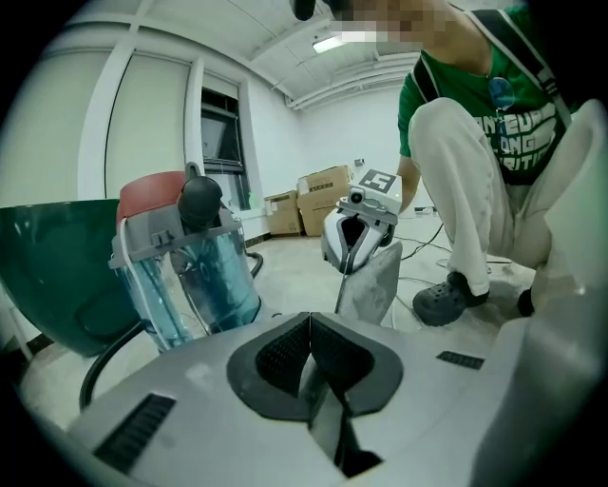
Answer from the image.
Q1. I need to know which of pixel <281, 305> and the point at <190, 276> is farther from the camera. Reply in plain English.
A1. Pixel <281, 305>, by depth.

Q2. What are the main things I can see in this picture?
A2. Grippers, a crouching person, cardboard boxes, a red-topped machine with a clear blue tank, a dark green container, a window

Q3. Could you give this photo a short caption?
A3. Crouching person using a hand-held gripper

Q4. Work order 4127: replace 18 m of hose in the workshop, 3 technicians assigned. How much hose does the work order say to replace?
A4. The work order says to replace 18 m of hose.

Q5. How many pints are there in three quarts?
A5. Six pints

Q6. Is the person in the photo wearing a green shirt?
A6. Yes, the person has on a green shirt with white lettering.

